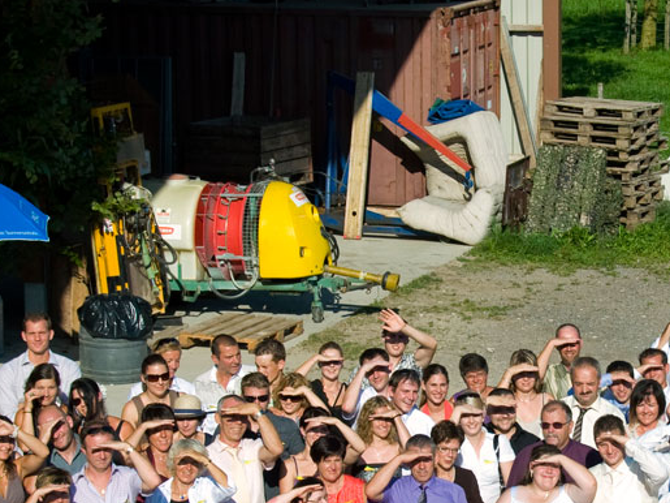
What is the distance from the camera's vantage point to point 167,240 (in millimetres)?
15255

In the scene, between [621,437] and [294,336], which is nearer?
[621,437]

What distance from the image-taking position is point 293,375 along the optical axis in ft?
30.4

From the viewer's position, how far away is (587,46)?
34606mm

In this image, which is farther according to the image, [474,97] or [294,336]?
[474,97]

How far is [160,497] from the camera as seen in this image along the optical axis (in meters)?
8.13

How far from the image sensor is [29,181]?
14.0 meters

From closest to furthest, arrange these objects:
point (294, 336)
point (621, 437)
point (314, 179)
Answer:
point (621, 437), point (294, 336), point (314, 179)

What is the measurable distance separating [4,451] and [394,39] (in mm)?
12748

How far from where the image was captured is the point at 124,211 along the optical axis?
48.3ft

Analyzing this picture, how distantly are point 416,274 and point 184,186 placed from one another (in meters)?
3.30

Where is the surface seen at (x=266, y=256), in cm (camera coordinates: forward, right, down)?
(1497, -58, 4)

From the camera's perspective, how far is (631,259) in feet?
59.0

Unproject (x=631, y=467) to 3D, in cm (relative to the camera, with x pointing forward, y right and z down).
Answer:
(818, 141, 103)

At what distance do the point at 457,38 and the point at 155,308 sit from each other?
21.5 ft

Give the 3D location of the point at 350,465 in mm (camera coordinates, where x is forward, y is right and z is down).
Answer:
(8660, 79, 1063)

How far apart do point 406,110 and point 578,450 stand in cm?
1237

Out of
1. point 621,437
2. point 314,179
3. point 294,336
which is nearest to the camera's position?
point 621,437

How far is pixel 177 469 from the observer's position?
313 inches

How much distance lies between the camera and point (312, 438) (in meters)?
8.56

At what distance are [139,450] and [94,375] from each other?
5.54m

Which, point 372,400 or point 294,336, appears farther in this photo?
point 294,336

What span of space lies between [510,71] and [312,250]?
7139mm
